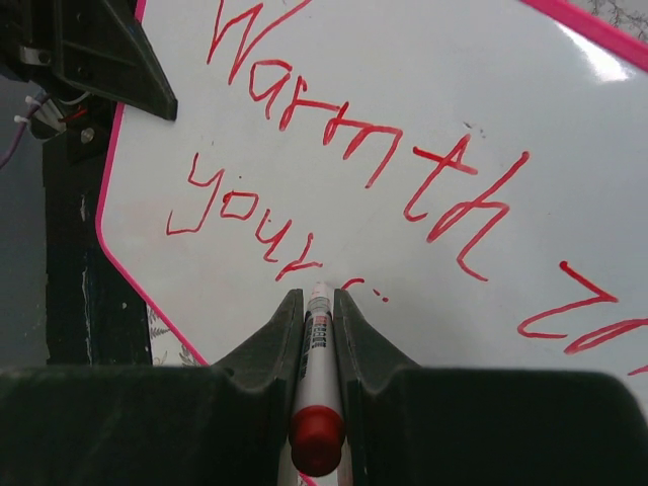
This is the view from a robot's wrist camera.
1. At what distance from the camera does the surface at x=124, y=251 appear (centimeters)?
About 30.0 centimeters
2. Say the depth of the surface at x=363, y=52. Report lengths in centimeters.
About 17.0 centimeters
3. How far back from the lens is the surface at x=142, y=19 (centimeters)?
About 23.1 centimeters
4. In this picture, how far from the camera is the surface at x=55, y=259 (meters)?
About 0.425 meters
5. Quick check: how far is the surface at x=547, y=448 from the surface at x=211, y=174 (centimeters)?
About 22.7 centimeters
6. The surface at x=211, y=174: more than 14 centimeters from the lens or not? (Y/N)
Y
